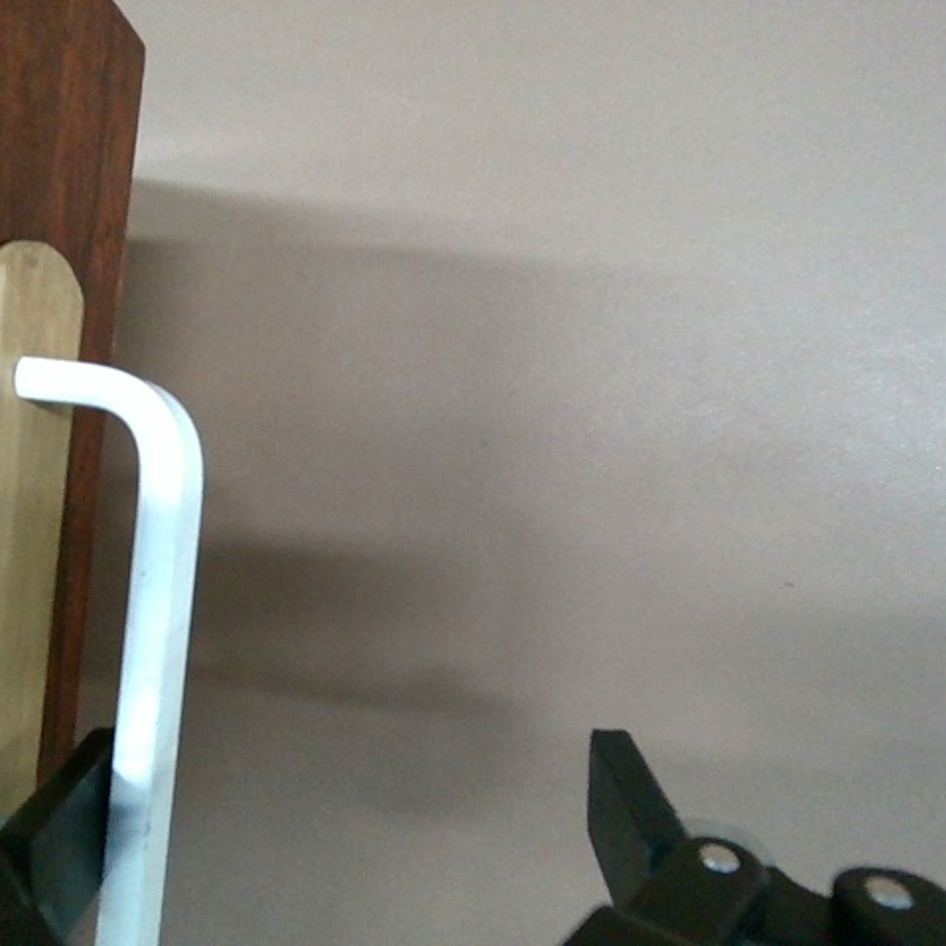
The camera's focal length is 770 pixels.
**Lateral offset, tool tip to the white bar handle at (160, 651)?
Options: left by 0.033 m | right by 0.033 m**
left by 0.033 m

